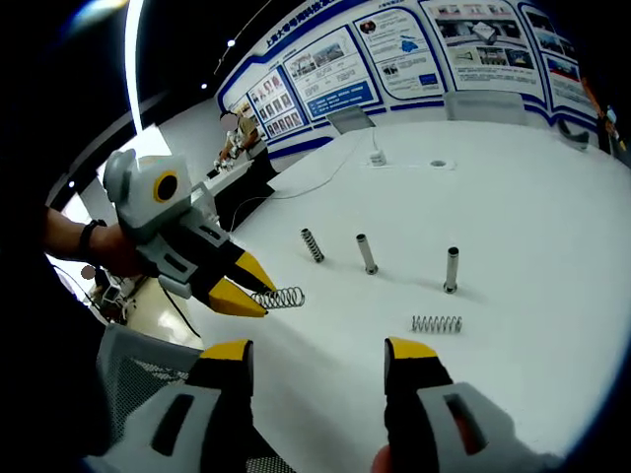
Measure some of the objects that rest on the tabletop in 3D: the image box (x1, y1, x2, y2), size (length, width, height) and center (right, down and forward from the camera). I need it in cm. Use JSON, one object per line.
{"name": "metal pin", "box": [444, 247, 459, 294], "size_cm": [1.4, 1.1, 5.7], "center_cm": [13.8, 3.7, 17.5]}
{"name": "metal pin", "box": [356, 234, 379, 275], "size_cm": [1.4, 0.6, 5.7], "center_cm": [6.4, 2.5, 24.6]}

